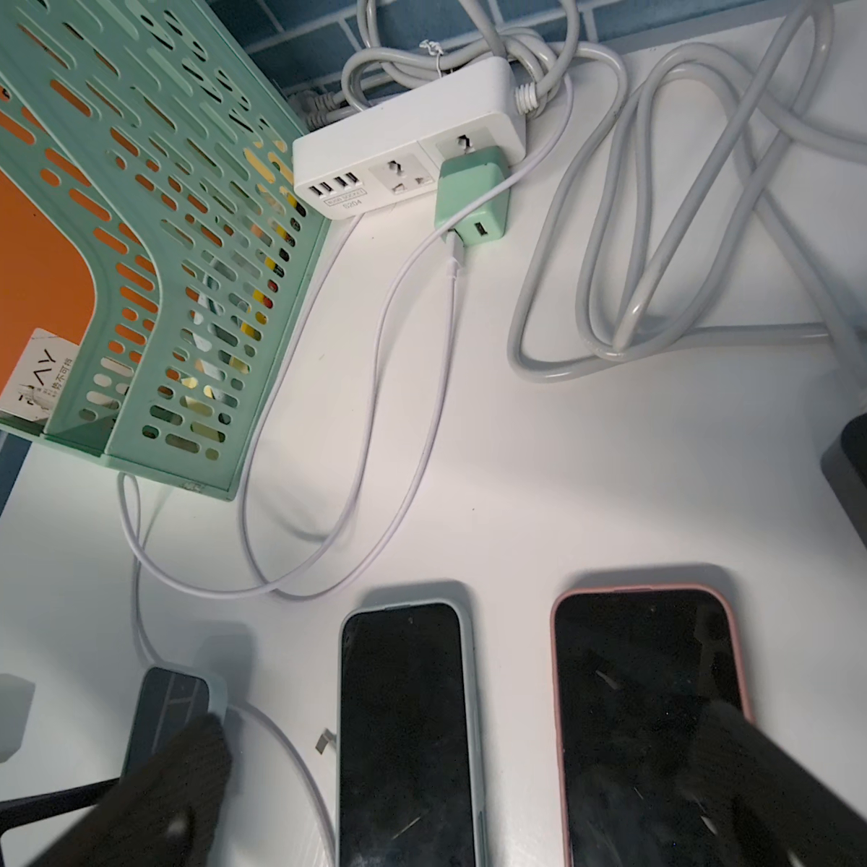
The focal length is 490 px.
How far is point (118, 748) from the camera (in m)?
0.331
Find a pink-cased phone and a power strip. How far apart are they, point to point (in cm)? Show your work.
Pink-cased phone: at (628, 588), depth ≈ 21.0 cm
Power strip: at (368, 160), depth ≈ 31.6 cm
Gap in the image plane ≈ 26.4 cm
Depth gap = 31.6 − 21.0 = 10.6 cm
Straight-line distance = √(gap in the image plane² + depth gap²) = √(26.4² + 10.6²) = 28.4 cm
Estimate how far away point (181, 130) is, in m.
0.287
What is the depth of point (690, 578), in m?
0.209
